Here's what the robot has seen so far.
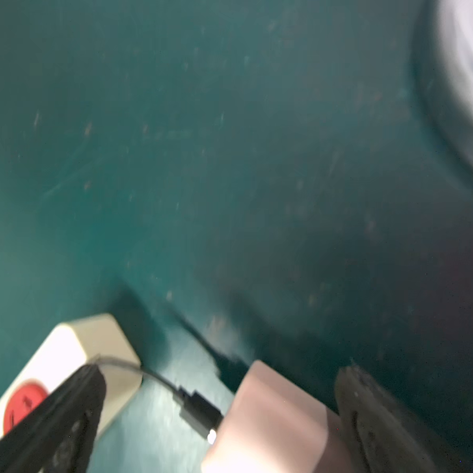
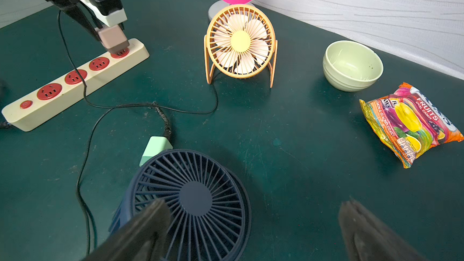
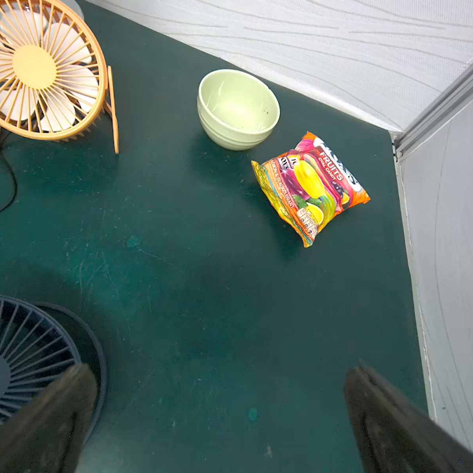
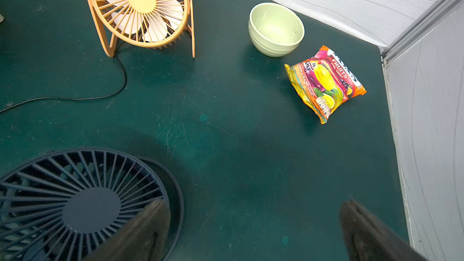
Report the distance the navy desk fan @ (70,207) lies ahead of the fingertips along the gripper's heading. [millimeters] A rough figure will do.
33 mm
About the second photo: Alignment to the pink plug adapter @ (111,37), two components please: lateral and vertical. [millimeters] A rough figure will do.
left by 278 mm, up by 45 mm
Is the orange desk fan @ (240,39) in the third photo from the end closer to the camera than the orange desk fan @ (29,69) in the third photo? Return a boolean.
false
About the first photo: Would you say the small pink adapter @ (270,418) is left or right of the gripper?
right
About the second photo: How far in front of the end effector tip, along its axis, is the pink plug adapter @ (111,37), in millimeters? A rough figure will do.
311 mm
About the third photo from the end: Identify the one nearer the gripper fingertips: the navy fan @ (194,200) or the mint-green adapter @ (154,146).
the navy fan
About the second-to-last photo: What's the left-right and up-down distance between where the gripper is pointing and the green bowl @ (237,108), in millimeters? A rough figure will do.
right by 34 mm, up by 62 mm
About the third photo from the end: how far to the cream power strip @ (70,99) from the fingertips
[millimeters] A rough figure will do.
436 mm
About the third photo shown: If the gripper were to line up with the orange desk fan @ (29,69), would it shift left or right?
left
